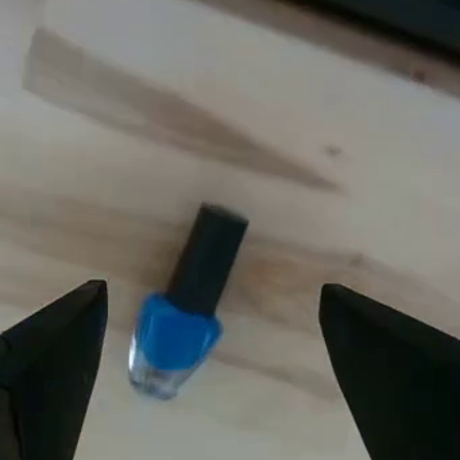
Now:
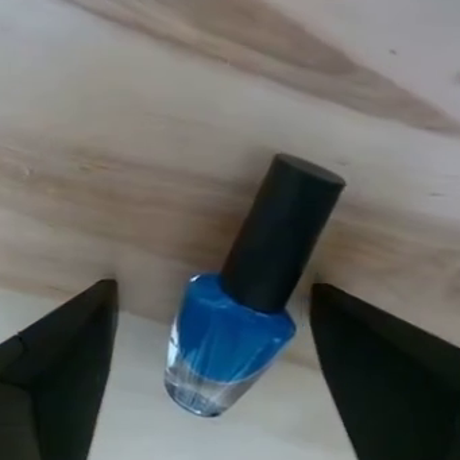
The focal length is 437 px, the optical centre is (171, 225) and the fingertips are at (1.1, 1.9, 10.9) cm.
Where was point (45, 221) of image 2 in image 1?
[39, 253]
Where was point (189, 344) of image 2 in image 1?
[147, 345]
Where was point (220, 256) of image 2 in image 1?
[165, 277]
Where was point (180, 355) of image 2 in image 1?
[139, 355]
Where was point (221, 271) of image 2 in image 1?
[167, 287]
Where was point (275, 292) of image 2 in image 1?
[207, 303]
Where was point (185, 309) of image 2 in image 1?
[142, 318]
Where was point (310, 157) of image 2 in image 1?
[227, 204]
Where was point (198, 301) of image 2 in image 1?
[153, 311]
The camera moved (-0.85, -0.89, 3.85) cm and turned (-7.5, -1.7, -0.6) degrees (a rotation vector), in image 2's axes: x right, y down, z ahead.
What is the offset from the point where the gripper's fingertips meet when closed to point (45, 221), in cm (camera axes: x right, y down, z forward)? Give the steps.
In image 1: (39, 253)
Lens distortion: small
With the camera's turn undone = (39, 253) rotated by (7.5, 1.7, 0.6) degrees = (53, 194)
Shift in y = 194 - 221 = -27 px
Pixels from centre = 194 - 225 = -31 px
Depth = (focal length · move down - pixels from centre · move ahead) / shift = (437 · (-0.89) - (-31) · 3.85) / (-27) = (-388.93 - (-119.35)) / (-27) = -269.58 / (-27) = 10.0 cm
Right of the camera = (x - centre x) · depth / focal length = (45 - 171) · 10.0 / 437 = -2.9 cm
Down from the camera = (y - centre y) · depth / focal length = (221 - 225) · 10.0 / 437 = -0.1 cm
Offset = (right, down, depth) - fingertips = (-2.9, -0.1, 10.0) - (1.1, 1.9, 10.9) = (-4.0, -2.0, -0.9) cm
Between the fingers? no
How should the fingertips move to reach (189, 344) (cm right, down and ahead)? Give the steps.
In image 1: (147, 345)
Lens distortion: small
With the camera's turn undone = (147, 345) rotated by (7.5, 1.7, 0.6) degrees = (160, 285)
Shift in y = 285 - 344 = -59 px
Pixels from centre = 285 - 225 = 60 px
Depth = (focal length · move down - pixels from centre · move ahead) / shift = (437 · (-0.89) - 60 · 3.85) / (-59) = (-388.93 - 231) / (-59) = -619.93 / (-59) = 10.5 cm
Right of the camera = (x - centre x) · depth / focal length = (189 - 171) · 10.5 / 437 = 0.4 cm
Down from the camera = (y - centre y) · depth / focal length = (344 - 225) · 10.5 / 437 = 2.9 cm
Offset = (right, down, depth) - fingertips = (0.4, 2.9, 10.5) - (1.1, 1.9, 10.9) = (-0.7, 1.0, -0.4) cm
Between the fingers? yes
